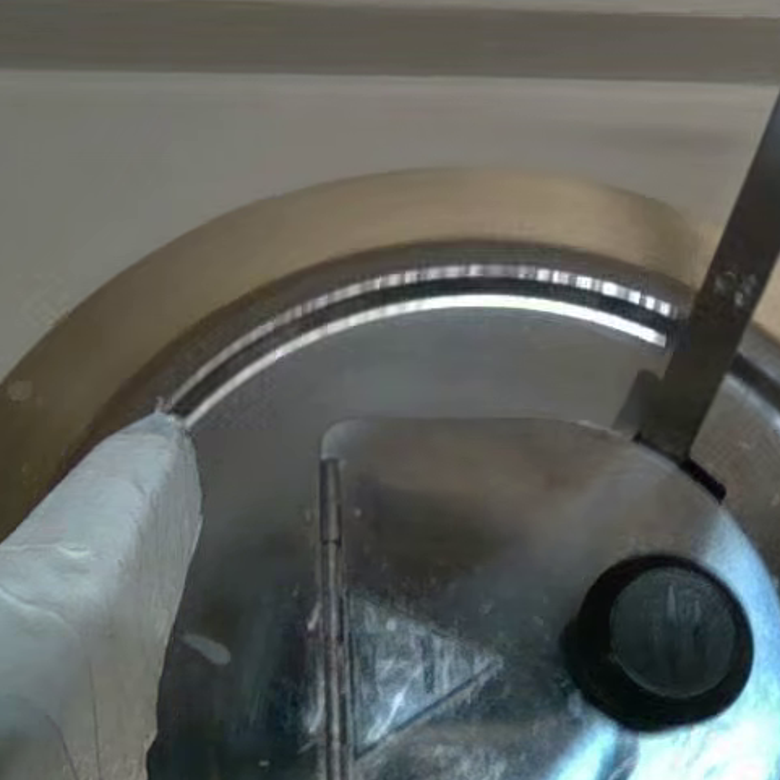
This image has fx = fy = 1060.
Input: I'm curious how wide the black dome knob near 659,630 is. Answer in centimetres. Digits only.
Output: 4.3
